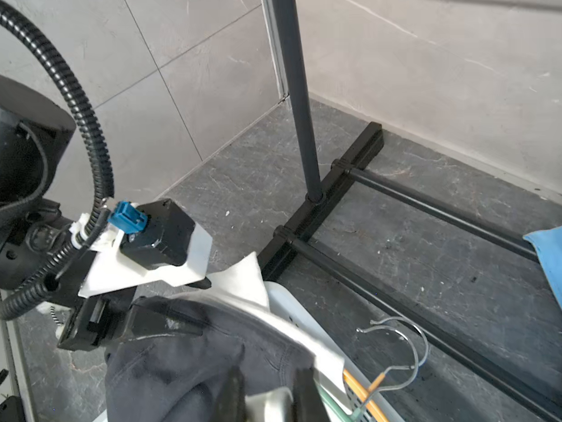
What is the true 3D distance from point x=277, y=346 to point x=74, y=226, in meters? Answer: 0.183
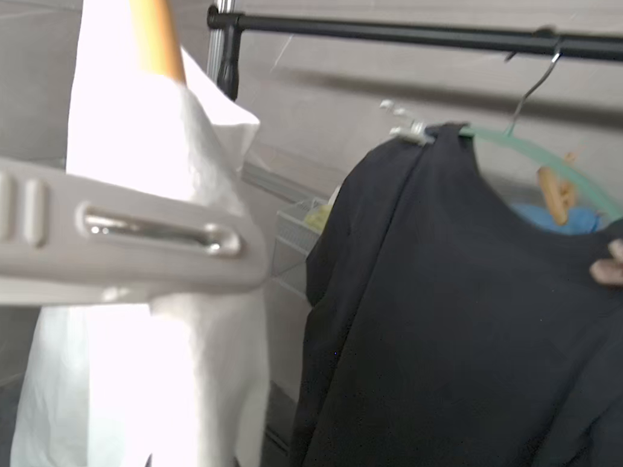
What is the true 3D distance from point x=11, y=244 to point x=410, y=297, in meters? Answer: 0.455
